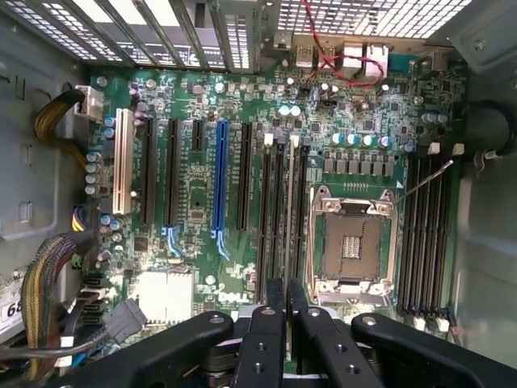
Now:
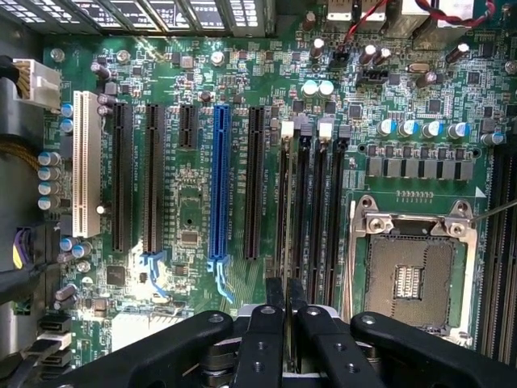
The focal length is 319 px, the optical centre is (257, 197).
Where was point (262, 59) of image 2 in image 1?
[251, 89]
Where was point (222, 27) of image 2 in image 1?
[223, 66]
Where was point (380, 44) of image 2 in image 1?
[332, 82]
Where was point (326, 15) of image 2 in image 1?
[295, 62]
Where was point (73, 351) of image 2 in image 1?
[106, 302]
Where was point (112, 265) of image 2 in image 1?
[138, 236]
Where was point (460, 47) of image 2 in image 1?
[383, 87]
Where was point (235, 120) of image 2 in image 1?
[231, 131]
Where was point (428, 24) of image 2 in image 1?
[361, 72]
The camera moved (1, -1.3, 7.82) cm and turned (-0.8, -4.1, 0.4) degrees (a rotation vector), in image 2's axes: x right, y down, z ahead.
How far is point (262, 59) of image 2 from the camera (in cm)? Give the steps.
Match in image 1: (251, 89)
Lens distortion: small
With the camera's turn undone = (251, 89) rotated by (0.8, 4.1, -0.4) degrees = (273, 84)
Disparity in y = 84 − 59 = 25 px
Pixels from centre = 84 − 197 = -113 px
Depth = (focal length × move down − pixels from centre × move ahead) / disparity = (319 × (-1.3) − (-113) × 7.82) / 25 = (-414.7 − (-883.66)) / 25 = 468.96 / 25 = 18.8 cm
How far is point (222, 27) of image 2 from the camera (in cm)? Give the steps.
Match in image 1: (223, 66)
Lens distortion: small
With the camera's turn undone = (223, 66) rotated by (0.8, 4.1, -0.4) degrees = (245, 62)
Disparity in y = 62 − 27 = 35 px
Pixels from centre = 62 − 197 = -135 px
Depth = (focal length × move down − pixels from centre × move ahead) / disparity = (319 × (-1.3) − (-135) × 7.82) / 35 = (-414.7 − (-1055.7)) / 35 = 641 / 35 = 18.3 cm
